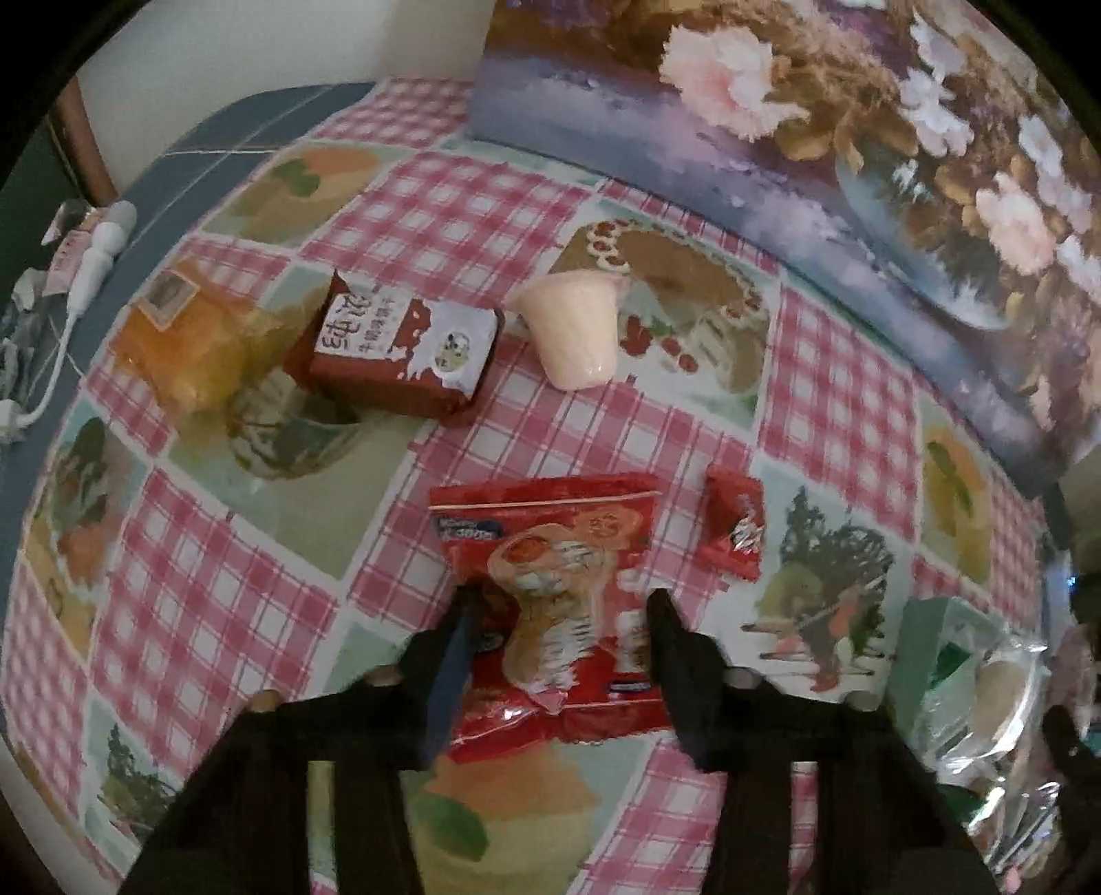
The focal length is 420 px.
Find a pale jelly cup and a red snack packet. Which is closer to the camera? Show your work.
Pale jelly cup: pixel (574, 327), depth ~ 14.3 cm
Red snack packet: pixel (550, 585), depth ~ 11.0 cm
Compare the depths: 11.0 < 14.3
Closer to the camera: red snack packet
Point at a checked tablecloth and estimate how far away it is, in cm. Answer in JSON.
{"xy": [206, 592], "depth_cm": 12.2}
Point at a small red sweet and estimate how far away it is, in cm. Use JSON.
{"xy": [735, 527], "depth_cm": 14.8}
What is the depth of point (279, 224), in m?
0.18
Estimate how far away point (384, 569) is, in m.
0.14
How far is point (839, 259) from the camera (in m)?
0.20
